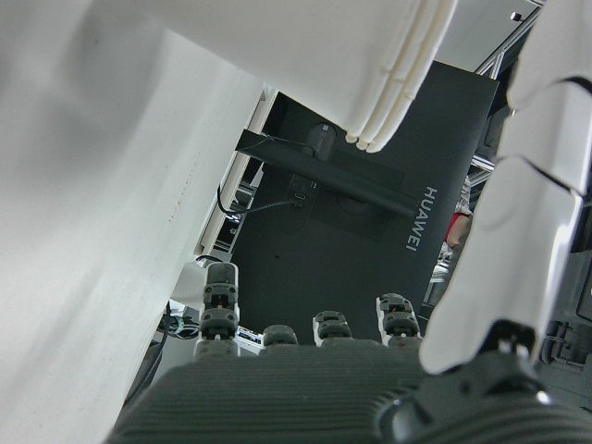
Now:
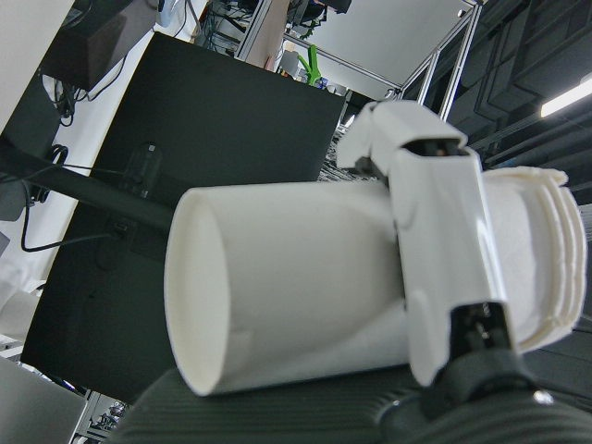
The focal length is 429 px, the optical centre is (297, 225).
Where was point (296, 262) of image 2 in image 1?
out of view
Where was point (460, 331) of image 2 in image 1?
on the gripper
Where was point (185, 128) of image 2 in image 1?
hidden
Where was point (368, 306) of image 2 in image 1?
out of view
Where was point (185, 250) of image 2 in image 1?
out of view
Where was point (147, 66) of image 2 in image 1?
hidden
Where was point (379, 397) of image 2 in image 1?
on the gripper
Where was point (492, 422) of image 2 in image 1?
on the gripper
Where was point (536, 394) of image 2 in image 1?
on the gripper
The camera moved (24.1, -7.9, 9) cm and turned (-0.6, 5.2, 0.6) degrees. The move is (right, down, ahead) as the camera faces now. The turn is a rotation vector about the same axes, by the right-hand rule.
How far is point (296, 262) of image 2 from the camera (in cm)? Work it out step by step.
Same point in image 1: out of view, so can't triangulate
Depth by eye ≈ 9.3 cm
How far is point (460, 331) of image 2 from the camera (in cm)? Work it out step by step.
Same point in image 1: it moves with the camera, so can't triangulate
Depth by eye ≈ 7.6 cm
